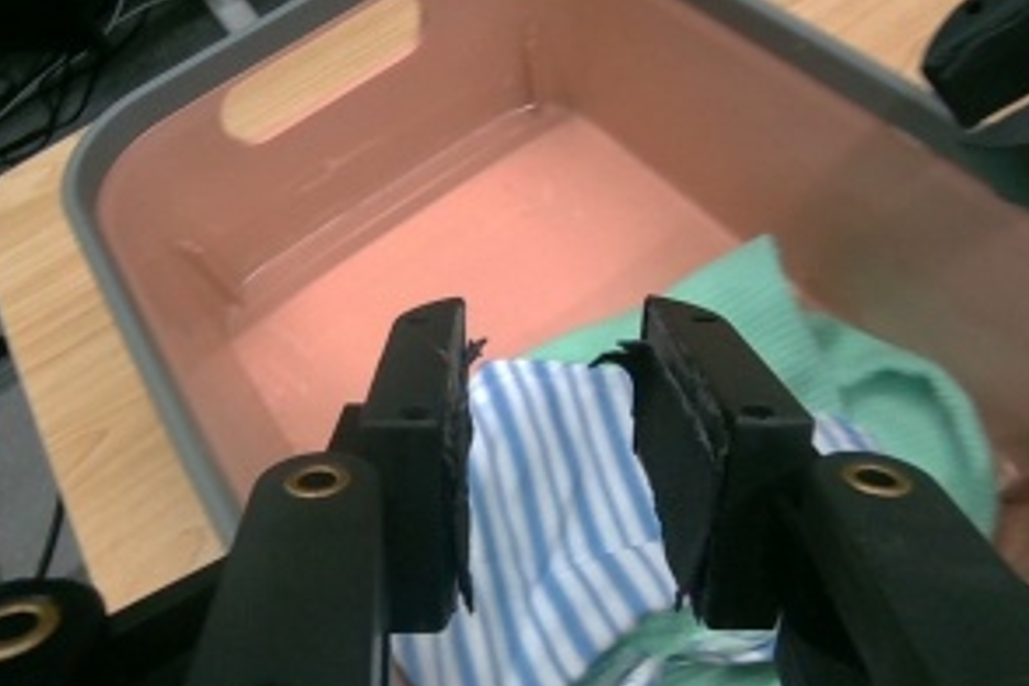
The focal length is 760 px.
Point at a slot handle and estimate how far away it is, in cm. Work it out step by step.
Pixel: (320, 68)
Edges: (221, 128), (422, 7)
Span in the image = √((422 - 221)² + (128 - 7)²) = 235 px
Actual span ≈ 8.6 cm
Depth = focal length · actual span / span in the image = 760 · 8.6 / 235 = 27.8 cm
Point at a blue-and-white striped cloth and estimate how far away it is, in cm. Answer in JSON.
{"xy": [554, 533], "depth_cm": 20.4}
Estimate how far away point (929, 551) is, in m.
0.064
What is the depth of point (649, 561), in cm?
19.1
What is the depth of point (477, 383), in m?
0.222
